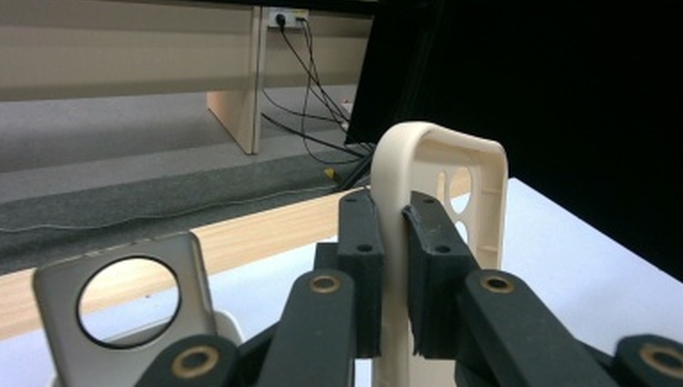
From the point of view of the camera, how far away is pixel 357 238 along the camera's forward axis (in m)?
0.086

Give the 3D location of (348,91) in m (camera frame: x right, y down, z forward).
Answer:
(0.041, -0.552, 2.109)

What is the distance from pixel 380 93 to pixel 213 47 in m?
0.688

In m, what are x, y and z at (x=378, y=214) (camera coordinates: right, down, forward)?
(0.011, 0.006, 0.109)

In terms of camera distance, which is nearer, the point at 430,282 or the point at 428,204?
the point at 430,282

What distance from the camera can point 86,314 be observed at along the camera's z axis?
360 millimetres

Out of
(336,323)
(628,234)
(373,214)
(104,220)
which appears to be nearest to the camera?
(336,323)

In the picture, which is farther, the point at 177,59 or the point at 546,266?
the point at 177,59

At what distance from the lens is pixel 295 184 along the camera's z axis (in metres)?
1.763

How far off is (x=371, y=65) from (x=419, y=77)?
199 millimetres

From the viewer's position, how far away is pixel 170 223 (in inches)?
56.47

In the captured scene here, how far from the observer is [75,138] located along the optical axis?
5.925ft

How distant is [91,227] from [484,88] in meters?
1.437

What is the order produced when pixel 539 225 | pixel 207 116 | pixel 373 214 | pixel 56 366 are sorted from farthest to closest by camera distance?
1. pixel 207 116
2. pixel 539 225
3. pixel 56 366
4. pixel 373 214

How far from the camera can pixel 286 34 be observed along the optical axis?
63.32 inches

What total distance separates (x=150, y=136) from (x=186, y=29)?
2.206 feet

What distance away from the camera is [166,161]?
1.765m

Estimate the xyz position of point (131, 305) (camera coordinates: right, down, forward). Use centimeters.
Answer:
(-18.7, 10.0, 34.8)

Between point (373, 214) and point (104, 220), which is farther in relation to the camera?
point (104, 220)

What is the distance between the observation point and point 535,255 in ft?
1.661

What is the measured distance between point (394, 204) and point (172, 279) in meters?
0.367

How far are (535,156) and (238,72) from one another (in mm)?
1206

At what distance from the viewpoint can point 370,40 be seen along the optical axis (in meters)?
1.461
